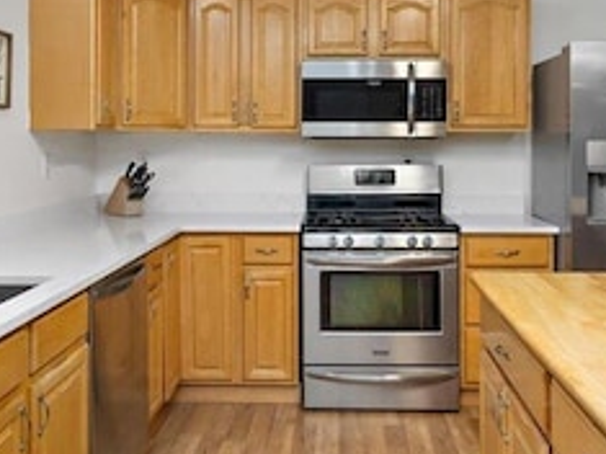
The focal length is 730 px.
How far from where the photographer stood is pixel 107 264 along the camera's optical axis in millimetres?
2618

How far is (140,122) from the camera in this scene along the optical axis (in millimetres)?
3849

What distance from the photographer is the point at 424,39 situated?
3.89 metres

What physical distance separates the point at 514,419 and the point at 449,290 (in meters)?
1.80

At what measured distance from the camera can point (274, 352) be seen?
12.5 ft

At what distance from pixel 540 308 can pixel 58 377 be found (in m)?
1.38

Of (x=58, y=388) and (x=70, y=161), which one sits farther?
(x=70, y=161)

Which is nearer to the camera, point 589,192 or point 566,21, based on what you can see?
point 589,192

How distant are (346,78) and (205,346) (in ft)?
5.17

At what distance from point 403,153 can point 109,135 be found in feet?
5.81

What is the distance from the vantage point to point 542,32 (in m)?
4.18

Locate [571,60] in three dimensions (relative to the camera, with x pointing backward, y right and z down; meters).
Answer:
(-3.34, 1.26, -0.79)

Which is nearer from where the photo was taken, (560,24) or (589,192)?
(589,192)

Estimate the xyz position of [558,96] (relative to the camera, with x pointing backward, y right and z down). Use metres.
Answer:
(-3.55, 1.27, -0.66)

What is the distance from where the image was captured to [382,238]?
366cm

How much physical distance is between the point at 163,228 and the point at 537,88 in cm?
215

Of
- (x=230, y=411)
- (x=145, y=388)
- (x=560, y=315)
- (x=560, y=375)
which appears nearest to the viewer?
(x=560, y=375)

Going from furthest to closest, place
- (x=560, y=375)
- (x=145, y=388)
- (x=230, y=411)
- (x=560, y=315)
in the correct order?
(x=230, y=411) > (x=145, y=388) > (x=560, y=315) > (x=560, y=375)

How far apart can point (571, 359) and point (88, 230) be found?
260 cm

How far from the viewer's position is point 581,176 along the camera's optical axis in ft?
11.2

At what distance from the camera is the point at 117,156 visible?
4.39 metres

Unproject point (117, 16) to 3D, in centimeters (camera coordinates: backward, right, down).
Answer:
(-366, -95, -109)

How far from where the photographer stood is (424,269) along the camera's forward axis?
3.68 meters
